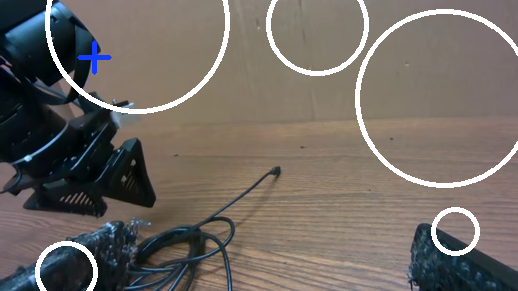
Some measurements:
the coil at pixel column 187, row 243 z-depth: 363mm
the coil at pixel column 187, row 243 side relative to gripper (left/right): Left
